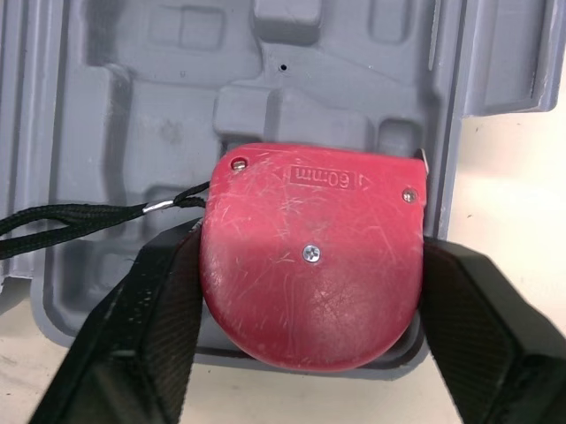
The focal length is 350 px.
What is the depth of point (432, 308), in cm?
8.9
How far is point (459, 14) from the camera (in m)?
0.097
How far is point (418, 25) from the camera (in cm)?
10.9
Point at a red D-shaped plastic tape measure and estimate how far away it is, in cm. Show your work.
Location: (311, 249)
Edges: (302, 369), (320, 149)
Apparent span = √((320 − 302)² + (369 − 149)²) = 221 px
True span ≈ 5.6 cm
Depth = focal length × true span ÷ apparent span = 350 × 5.6 ÷ 221 = 8.9 cm
